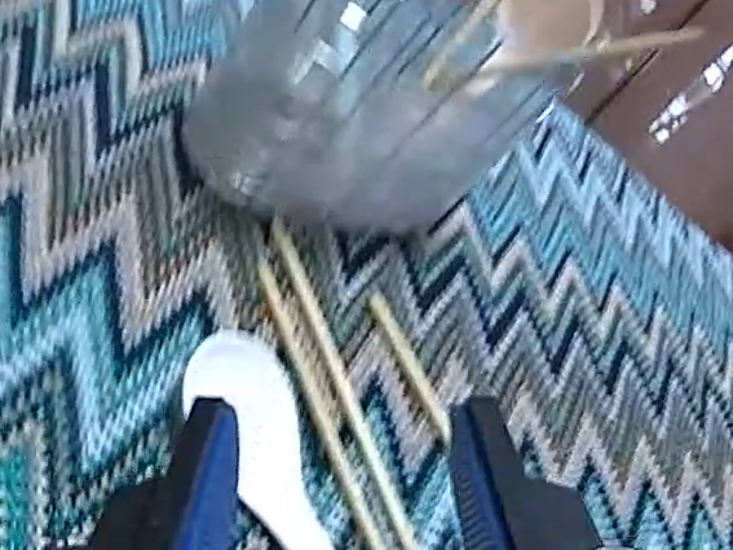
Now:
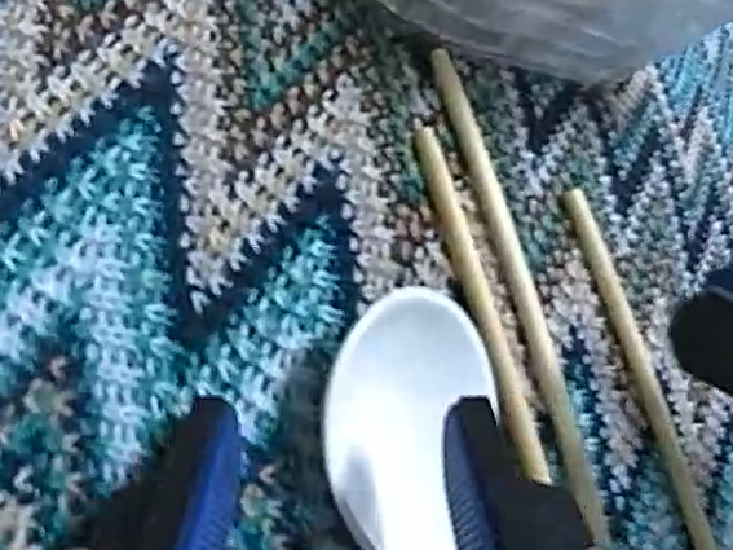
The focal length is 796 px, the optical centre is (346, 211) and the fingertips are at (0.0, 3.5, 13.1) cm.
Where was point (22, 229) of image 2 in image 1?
[41, 314]
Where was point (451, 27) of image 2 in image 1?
[284, 205]
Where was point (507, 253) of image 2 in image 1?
[317, 333]
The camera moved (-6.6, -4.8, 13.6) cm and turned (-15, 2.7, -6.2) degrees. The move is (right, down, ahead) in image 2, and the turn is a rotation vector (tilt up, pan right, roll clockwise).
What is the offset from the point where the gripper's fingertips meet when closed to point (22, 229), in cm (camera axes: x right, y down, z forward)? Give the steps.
Match in image 1: (41, 314)
Lens distortion: significant, but it mostly cancels in the depth
Corrected for the turn = (41, 314) rotated by (15, -2.7, 6.2) degrees = (-3, 68)
Shift in y = 68 - 229 = -161 px
Pixels from centre = 68 - 211 = -143 px
Depth = (focal length * move down - pixels from centre * move ahead) / shift = (796 * (-4.8) - (-143) * 13.6) / (-161) = (-3820.8 - (-1944.8)) / (-161) = -1876 / (-161) = 11.7 cm
Right of the camera ~ -5.0 cm
Down from the camera ~ 0.3 cm
Offset = (right, down, depth) - fingertips = (-5.0, 0.3, 11.7) - (0.0, 3.5, 13.1) = (-5.0, -3.2, -1.4) cm
Between the fingers? no
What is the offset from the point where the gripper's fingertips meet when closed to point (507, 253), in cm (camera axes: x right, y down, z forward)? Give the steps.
Match in image 1: (317, 333)
Lens distortion: small
Corrected for the turn = (317, 333) rotated by (15, -2.7, 6.2) degrees = (278, 118)
Shift in x = 278 - 507 = -229 px
Pixels from centre = 278 - 346 = -68 px
Depth = (focal length * move right - pixels from centre * move ahead) / shift = (796 * (-6.6) - (-68) * 13.6) / (-229) = (-5253.6 - (-924.8)) / (-229) = -4328.8 / (-229) = 18.9 cm
Right of the camera = (x - centre x) * depth / focal length = (507 - 346) * 18.9 / 796 = 3.8 cm
Down from the camera = (y - centre y) * depth / focal length = (253 - 211) * 18.9 / 796 = 1.0 cm
Offset = (right, down, depth) - fingertips = (3.8, 1.0, 18.9) - (0.0, 3.5, 13.1) = (3.8, -2.5, 5.8) cm
Between the fingers? no
